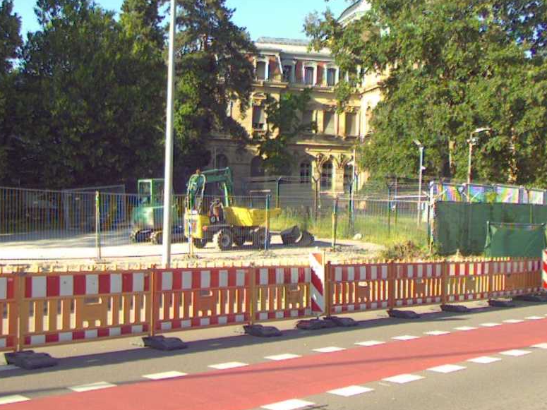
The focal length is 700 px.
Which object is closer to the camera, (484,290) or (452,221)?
(484,290)

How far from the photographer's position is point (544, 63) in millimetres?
49703

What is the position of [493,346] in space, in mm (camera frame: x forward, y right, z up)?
(10241, 3160, -1905)

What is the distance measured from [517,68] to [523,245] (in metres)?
31.9

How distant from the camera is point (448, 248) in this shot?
2427 centimetres

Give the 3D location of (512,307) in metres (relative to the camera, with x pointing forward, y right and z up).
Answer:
(16.43, 5.44, -2.20)

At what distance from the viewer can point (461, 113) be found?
4783cm

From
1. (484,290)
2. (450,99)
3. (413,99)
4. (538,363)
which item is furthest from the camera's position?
(413,99)

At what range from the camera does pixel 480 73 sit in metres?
51.1

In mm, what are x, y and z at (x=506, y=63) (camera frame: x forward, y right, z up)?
(49297, 15719, 8790)

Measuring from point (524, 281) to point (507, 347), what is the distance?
9.66 m

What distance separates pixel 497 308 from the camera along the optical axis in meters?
16.1

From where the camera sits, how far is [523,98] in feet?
151

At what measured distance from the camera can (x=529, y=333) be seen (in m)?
11.8

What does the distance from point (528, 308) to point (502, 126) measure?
3197 centimetres

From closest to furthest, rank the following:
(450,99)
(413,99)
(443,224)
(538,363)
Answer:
(538,363) → (443,224) → (450,99) → (413,99)

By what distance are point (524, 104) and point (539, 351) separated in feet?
131

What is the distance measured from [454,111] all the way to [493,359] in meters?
39.0

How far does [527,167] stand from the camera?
48721 millimetres

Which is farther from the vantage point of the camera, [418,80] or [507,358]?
[418,80]

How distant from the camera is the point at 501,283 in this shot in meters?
18.3

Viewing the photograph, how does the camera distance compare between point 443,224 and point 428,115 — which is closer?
point 443,224

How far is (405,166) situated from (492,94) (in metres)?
14.5
